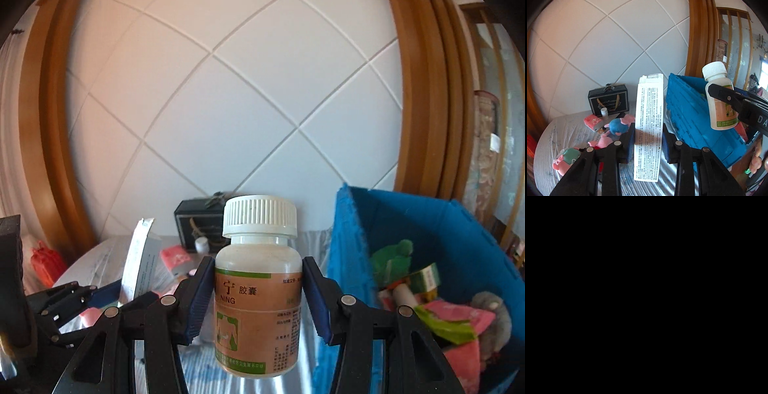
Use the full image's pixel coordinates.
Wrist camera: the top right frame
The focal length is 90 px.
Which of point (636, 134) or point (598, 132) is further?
point (598, 132)

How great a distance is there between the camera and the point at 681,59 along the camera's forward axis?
81.8 cm

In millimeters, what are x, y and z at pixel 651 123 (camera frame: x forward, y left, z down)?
(108, -6, 26)

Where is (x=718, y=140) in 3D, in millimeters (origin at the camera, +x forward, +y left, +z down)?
(180, -196, 106)

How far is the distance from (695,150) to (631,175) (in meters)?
0.378

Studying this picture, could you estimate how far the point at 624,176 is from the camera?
11.68 inches

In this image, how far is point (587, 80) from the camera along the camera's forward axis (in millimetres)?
563

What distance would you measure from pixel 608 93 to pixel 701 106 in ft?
1.721

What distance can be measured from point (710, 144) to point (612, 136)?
0.452 metres

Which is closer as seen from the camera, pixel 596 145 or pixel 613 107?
pixel 596 145

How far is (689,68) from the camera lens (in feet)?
2.573

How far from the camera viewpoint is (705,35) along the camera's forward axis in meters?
0.606

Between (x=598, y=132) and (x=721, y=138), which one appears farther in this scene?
(x=598, y=132)

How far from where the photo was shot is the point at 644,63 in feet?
2.287

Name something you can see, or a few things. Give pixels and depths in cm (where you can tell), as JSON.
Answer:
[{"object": "cloth-covered worktop", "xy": [557, 133]}, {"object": "black gift bag", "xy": [609, 101], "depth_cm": 58.7}, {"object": "tall white printed carton", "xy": [649, 128], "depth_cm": 10.7}, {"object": "pink tissue pack", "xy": [592, 121], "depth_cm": 49.5}, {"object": "blue-and-pink plush pig", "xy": [617, 125], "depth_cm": 45.6}]

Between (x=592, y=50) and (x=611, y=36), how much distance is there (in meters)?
0.160

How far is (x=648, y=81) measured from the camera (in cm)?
12.3

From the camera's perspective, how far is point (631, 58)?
0.636m
